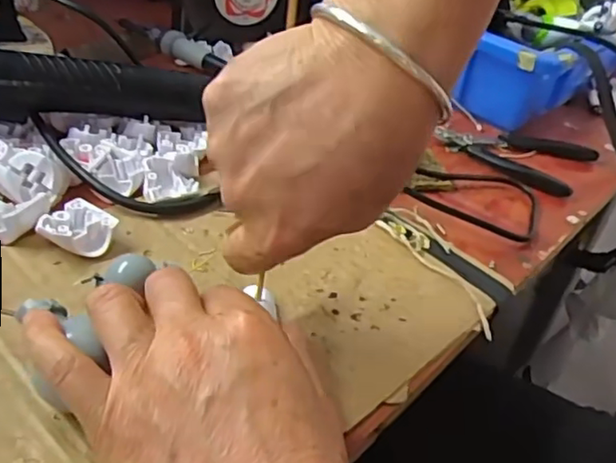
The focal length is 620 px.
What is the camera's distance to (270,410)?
0.209 meters

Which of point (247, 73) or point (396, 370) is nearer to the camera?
point (247, 73)

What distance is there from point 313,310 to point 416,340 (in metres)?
0.055

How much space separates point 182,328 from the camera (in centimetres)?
22.7

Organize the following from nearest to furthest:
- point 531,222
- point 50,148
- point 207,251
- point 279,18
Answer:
1. point 207,251
2. point 50,148
3. point 531,222
4. point 279,18

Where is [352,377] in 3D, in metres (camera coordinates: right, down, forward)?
(0.021, 0.069, 0.297)

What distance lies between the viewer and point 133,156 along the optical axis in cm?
39.8

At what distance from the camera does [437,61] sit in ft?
0.697

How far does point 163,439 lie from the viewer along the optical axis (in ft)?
0.680

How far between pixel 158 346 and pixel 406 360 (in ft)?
0.447

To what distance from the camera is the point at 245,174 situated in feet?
0.767

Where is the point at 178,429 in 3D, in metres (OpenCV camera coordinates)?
(-0.043, 0.066, 0.208)

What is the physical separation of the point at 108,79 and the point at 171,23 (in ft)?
1.091

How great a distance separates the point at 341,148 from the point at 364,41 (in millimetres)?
37

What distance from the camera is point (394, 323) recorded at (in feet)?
1.076

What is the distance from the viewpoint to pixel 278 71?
0.751 feet

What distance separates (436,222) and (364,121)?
20.8 cm

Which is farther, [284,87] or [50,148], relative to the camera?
[50,148]

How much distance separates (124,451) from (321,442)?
6.6cm

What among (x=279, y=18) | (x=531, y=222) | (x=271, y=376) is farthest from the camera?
(x=279, y=18)

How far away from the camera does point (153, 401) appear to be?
0.696 ft

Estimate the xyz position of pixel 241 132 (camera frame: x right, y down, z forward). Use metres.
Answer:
(-0.025, -0.037, 0.233)

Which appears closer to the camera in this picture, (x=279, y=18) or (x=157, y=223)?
(x=157, y=223)
